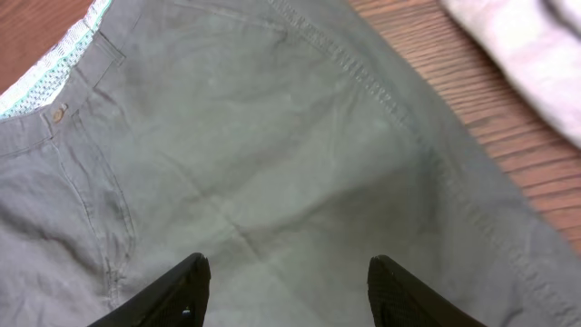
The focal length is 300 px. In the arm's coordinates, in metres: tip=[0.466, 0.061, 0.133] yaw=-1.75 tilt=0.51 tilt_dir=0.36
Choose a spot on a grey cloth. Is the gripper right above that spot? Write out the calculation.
Grey cloth: pixel (255, 144)
Spot straight below the gripper: (338, 207)
Error right in the picture ≈ -0.070 m
Error up in the picture ≈ 0.049 m
Picture right, in the arm's axes = (cos(yaw), sin(yaw)) = (cos(-1.75), sin(-1.75)) = (-0.178, -0.984)
Picture up, in the arm's axes = (-sin(yaw), cos(yaw)) = (0.984, -0.178)
Move = error right · picture right + error up · picture up = -0.070 · (-0.178, -0.984) + 0.049 · (0.984, -0.178) = (0.061, 0.060) m
Target = tip + move = (0.466, 0.061) + (0.061, 0.060) = (0.527, 0.121) m
Length of the move = √(0.061² + 0.060²) = 0.086 m
Lined up (within 0.02 m)? 0.086 ≥ 0.02, so no
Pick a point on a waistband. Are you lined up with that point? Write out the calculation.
Waistband: pixel (27, 130)
Spot straight below the gripper: (338, 207)
Error right in the picture ≈ -0.357 m
Error up in the picture ≈ 0.071 m
Picture right, in the arm's axes = (cos(yaw), sin(yaw)) = (cos(-1.75), sin(-1.75)) = (-0.178, -0.984)
Picture up, in the arm's axes = (-sin(yaw), cos(yaw)) = (0.984, -0.178)
Move = error right · picture right + error up · picture up = -0.357 · (-0.178, -0.984) + 0.071 · (0.984, -0.178) = (0.133, 0.339) m
Target = tip + move = (0.466, 0.061) + (0.133, 0.339) = (0.599, 0.400) m
Length of the move = √(0.133² + 0.339²) = 0.364 m
Lined up (within 0.02 m)? 0.364 ≥ 0.02, so no
